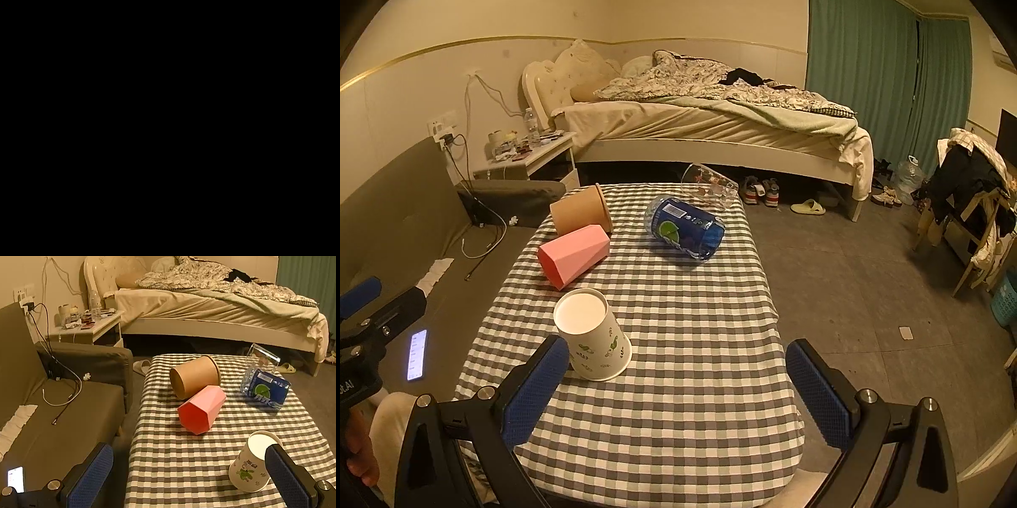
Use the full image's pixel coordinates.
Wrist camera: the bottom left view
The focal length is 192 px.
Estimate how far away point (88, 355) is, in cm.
77.7
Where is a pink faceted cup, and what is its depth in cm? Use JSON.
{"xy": [202, 409], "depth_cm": 31.8}
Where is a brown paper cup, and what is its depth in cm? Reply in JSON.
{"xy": [194, 376], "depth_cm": 39.3}
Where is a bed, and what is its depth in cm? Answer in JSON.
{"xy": [211, 309], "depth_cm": 135.8}
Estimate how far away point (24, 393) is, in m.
0.656
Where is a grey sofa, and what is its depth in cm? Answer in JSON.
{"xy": [68, 437], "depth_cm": 55.5}
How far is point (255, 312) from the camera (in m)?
1.331
